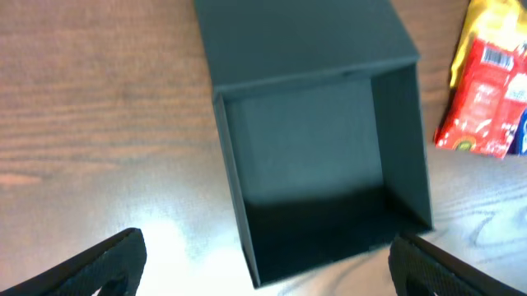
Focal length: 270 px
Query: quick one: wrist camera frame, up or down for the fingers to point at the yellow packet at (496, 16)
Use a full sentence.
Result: For the jaws to point directly at the yellow packet at (496, 16), the camera frame direction is up.
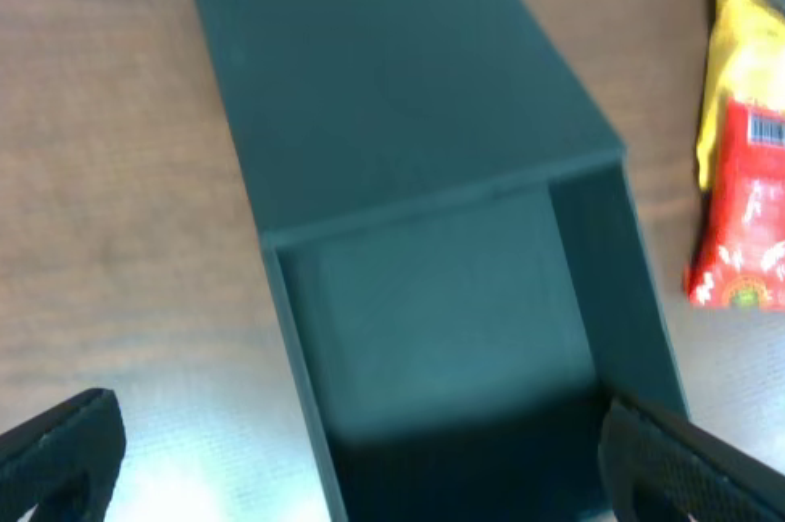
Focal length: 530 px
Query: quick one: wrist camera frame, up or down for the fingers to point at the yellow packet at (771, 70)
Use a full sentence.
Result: For the jaws to point directly at the yellow packet at (771, 70), the camera frame direction is up.
